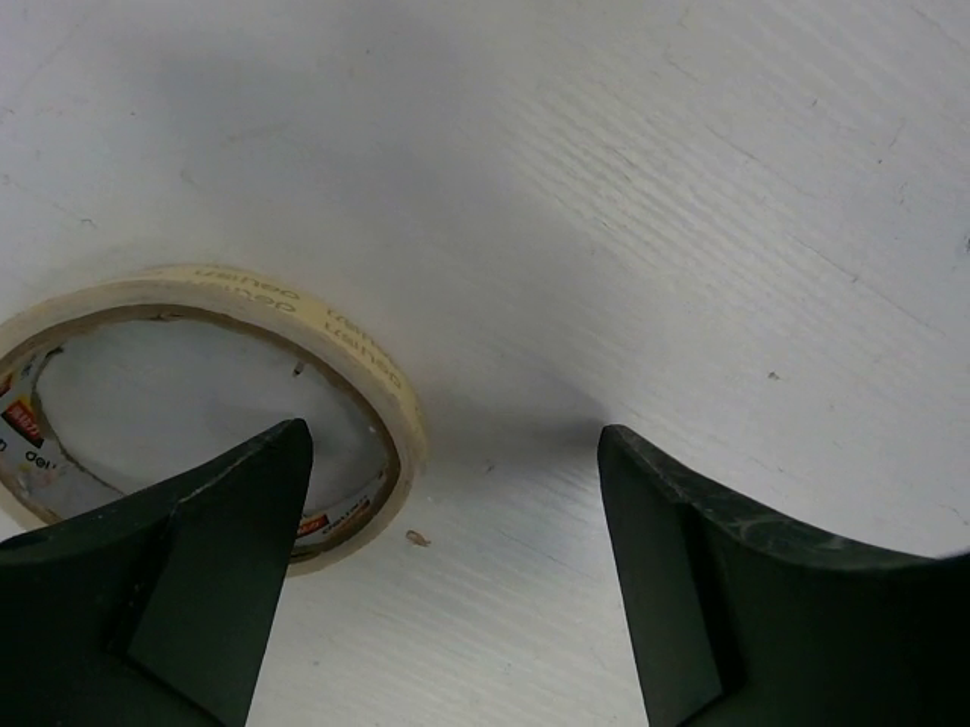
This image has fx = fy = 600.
side shift to align with the yellowish tape roll	left: 4.3 centimeters
remaining end effector advance to the yellowish tape roll	0.8 centimeters
